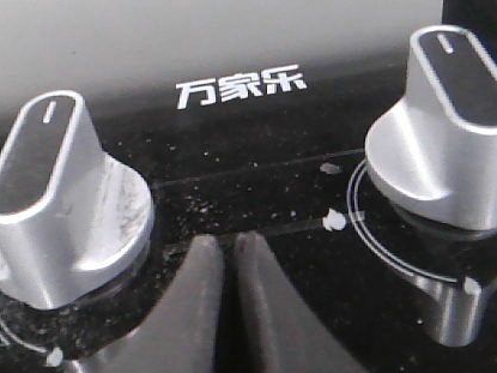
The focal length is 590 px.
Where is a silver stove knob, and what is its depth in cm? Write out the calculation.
Position in the image: (67, 212)
Edge pixels: (5, 146), (107, 282)
Size in the image = sqrt((107 - 5)^2 + (282 - 146)^2) = 170 px
Real size ≈ 3.9 cm
Distance = focal length * real size / size in the image = 590 * 3.9 / 170 = 13.5 cm
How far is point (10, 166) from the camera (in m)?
0.133
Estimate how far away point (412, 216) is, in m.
0.153
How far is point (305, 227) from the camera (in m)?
0.160
